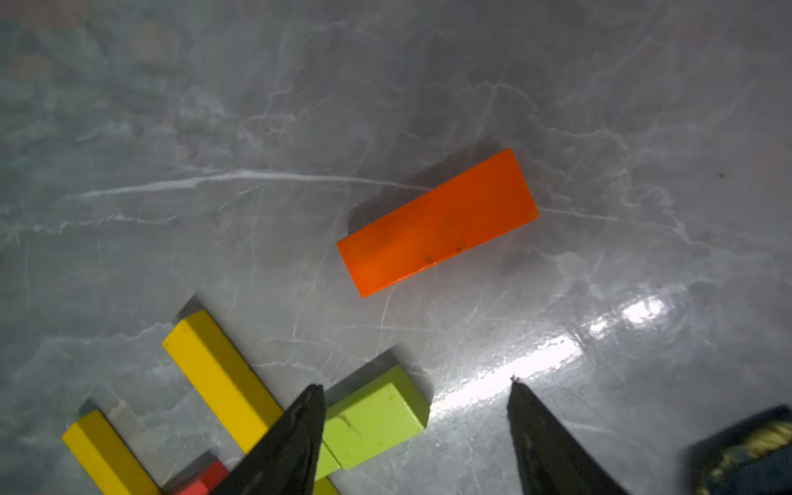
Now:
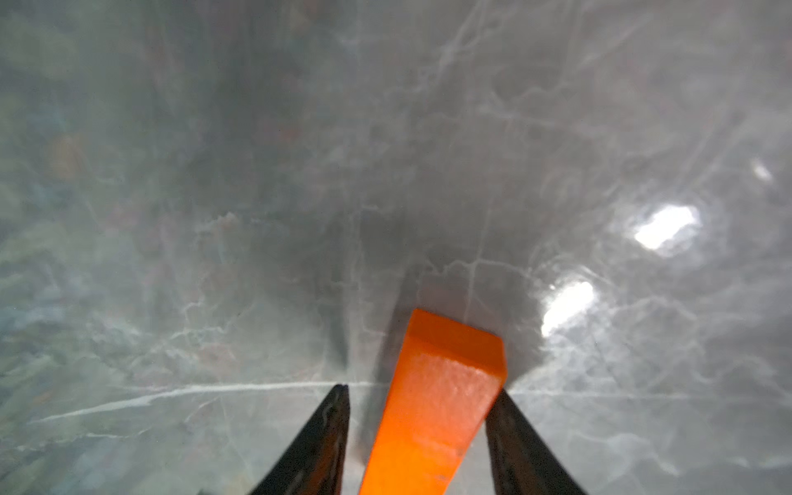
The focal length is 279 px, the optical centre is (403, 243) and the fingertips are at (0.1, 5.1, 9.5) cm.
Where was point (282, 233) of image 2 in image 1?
[373, 42]
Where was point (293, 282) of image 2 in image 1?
[366, 83]
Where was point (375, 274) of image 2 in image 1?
[427, 83]
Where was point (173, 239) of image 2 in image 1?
[290, 34]
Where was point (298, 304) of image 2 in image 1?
[363, 102]
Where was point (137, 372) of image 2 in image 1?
[200, 152]
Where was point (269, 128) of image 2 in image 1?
out of view
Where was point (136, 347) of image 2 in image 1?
[213, 126]
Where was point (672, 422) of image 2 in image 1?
[604, 242]
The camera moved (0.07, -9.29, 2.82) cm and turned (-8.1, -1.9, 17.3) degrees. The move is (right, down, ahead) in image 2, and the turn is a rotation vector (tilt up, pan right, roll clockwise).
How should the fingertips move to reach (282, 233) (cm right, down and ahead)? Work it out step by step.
Match in image 1: (373, 42)
Lens distortion: small, but non-square pixels can throw off triangulation
Estimated depth ≈ 8.8 cm
Right of the camera = (x - centre x) × depth / focal length = (282 - 403) × 8.8 / 279 = -3.8 cm
Down from the camera = (y - centre y) × depth / focal length = (233 - 243) × 8.8 / 279 = -0.3 cm
Offset = (right, down, depth) - fingertips = (-3.8, -0.3, 8.8) - (0.1, 5.1, 9.5) = (-3.9, -5.4, -0.7) cm
Between the fingers? no
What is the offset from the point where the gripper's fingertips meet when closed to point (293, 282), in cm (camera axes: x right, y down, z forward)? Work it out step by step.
Match in image 1: (366, 83)
Lens distortion: small
With the camera's turn undone = (366, 83) rotated by (8.1, 1.9, -17.3) degrees = (316, 47)
Disparity in y = 47 - 282 = -235 px
Pixels from centre = 47 - 243 = -196 px
Depth = (focal length × move down - pixels from centre × move ahead) / disparity = (279 × (-9.29) - (-196) × 2.82) / (-235) = (-2591.91 - (-552.72)) / (-235) = -2039.19 / (-235) = 8.7 cm
Right of the camera = (x - centre x) × depth / focal length = (293 - 403) × 8.7 / 279 = -3.4 cm
Down from the camera = (y - centre y) × depth / focal length = (282 - 243) × 8.7 / 279 = 1.2 cm
Offset = (right, down, depth) - fingertips = (-3.4, 1.2, 8.7) - (0.1, 5.1, 9.5) = (-3.5, -3.9, -0.8) cm
Between the fingers? no
